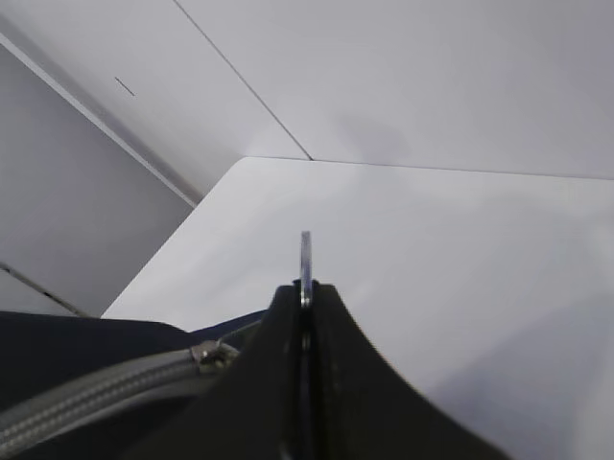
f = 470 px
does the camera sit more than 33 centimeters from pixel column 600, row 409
No
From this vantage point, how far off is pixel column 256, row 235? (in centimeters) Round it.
Estimated at 57 centimeters.
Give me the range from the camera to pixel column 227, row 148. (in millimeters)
It's roughly 749 millimeters from the lens.
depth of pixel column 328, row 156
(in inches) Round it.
Roughly 22 inches.
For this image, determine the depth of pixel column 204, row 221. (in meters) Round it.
I'd say 0.69 meters.
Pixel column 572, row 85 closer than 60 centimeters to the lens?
Yes
